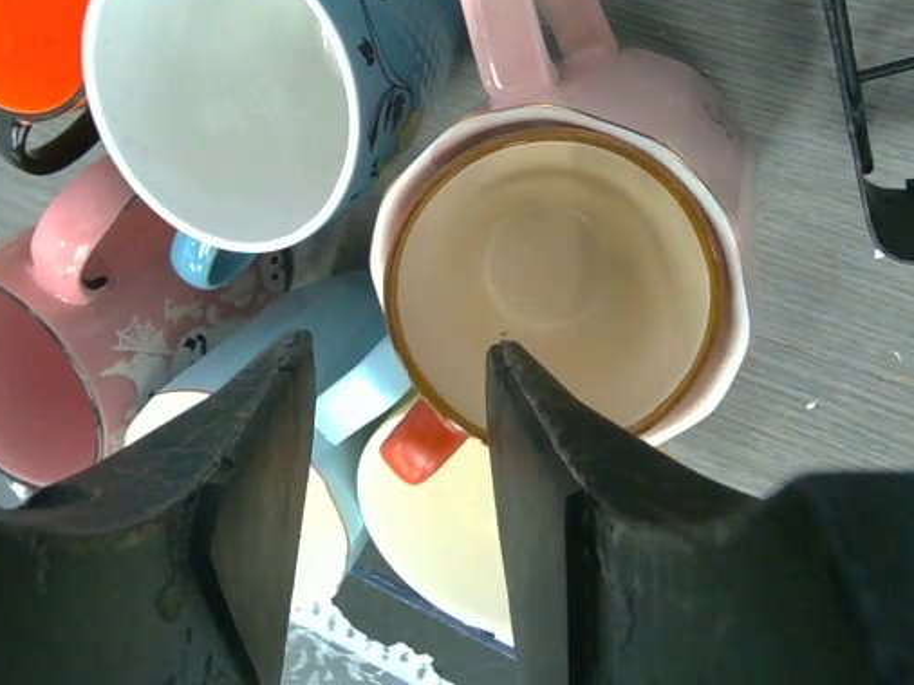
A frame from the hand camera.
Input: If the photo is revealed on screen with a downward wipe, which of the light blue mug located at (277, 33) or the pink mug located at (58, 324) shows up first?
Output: The light blue mug
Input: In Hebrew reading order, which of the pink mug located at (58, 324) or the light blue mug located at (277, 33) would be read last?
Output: The pink mug
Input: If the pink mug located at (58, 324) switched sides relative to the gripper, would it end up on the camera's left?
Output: No
